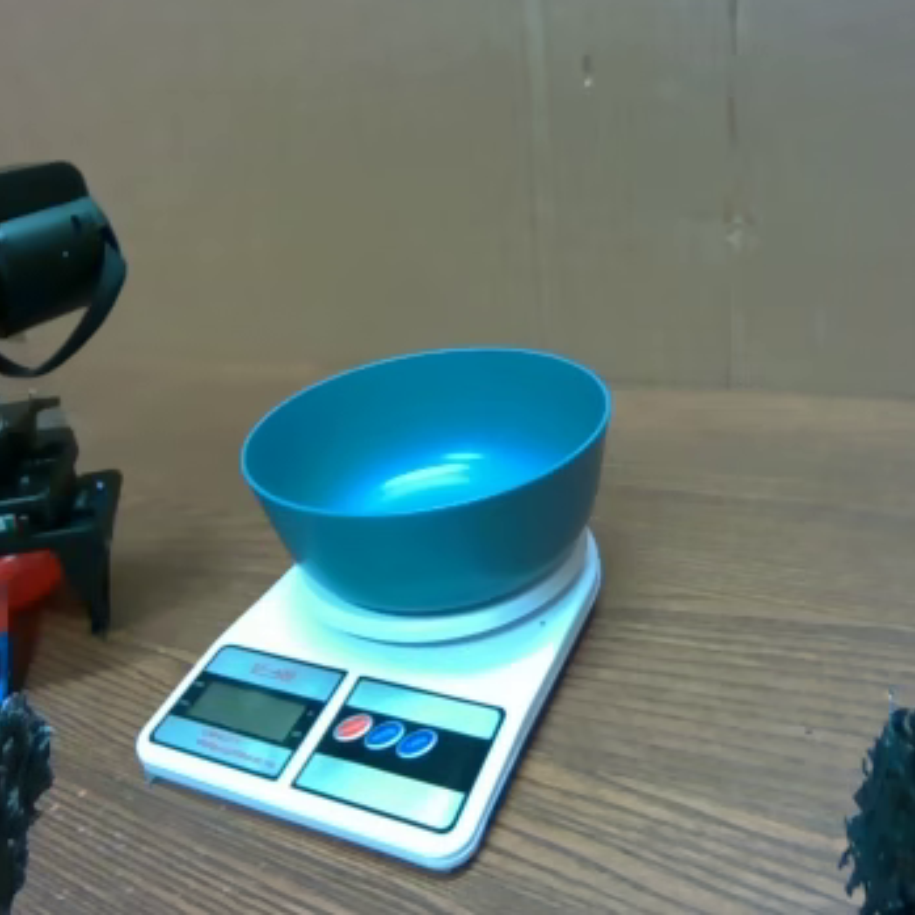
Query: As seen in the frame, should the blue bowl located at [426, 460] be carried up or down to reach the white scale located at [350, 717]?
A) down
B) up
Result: A) down
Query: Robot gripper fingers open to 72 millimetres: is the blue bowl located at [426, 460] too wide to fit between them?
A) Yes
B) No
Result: A) Yes
